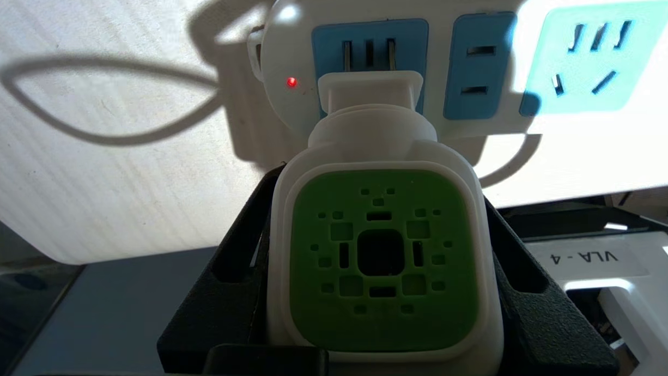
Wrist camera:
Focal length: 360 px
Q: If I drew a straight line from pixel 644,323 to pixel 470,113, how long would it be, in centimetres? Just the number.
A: 30.3
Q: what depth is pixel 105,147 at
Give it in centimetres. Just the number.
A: 17.3
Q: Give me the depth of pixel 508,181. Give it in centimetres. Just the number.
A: 18.1
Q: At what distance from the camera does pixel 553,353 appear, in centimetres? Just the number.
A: 6.7
